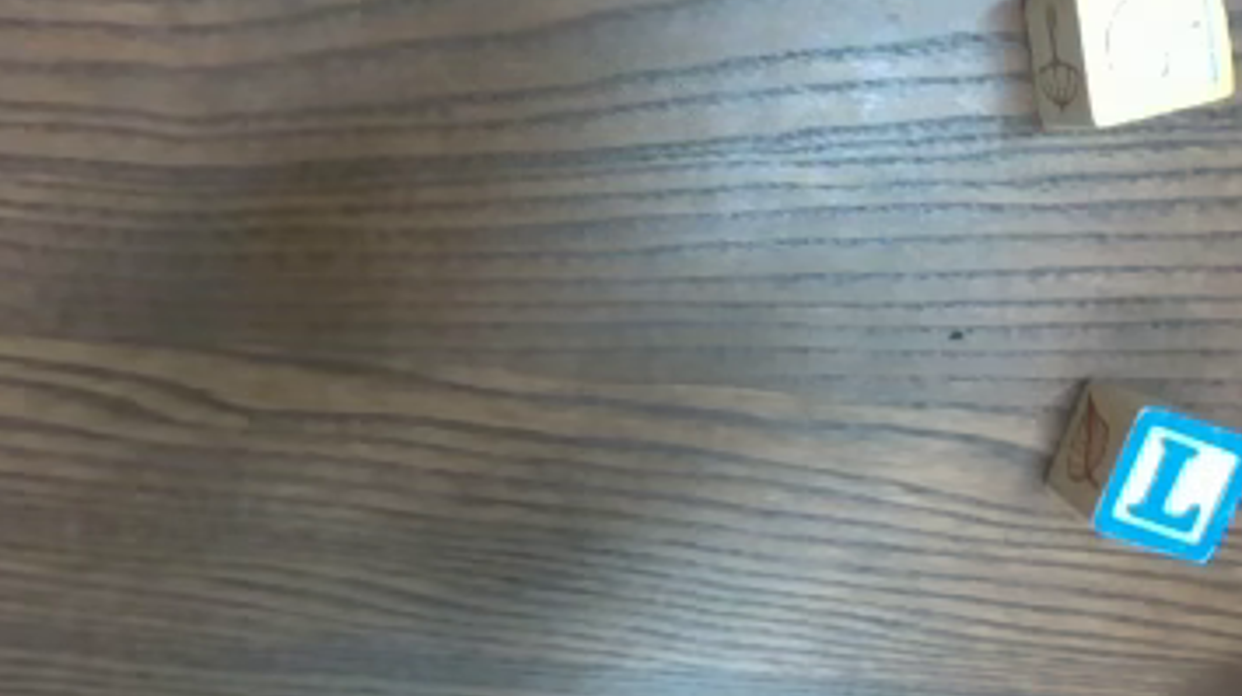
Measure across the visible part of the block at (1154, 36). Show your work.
Real size ≈ 3.8 cm
Opposite edges: (1032, 61), (1224, 22)
Size in pixels = √((1224 − 1032)² + (61 − 22)²) = 196 px
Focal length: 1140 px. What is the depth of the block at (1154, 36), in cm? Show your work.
Distance = focal length × real size ÷ size in pixels = 1140 × 3.8 ÷ 196 = 22.1 cm
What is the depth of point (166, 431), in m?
0.27
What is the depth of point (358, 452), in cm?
26.9
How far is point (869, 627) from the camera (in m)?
0.29
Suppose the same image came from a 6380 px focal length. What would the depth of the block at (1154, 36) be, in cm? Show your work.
Distance = focal length × real size ÷ size in pixels = 6380 × 3.8 ÷ 196 = 123.7 cm
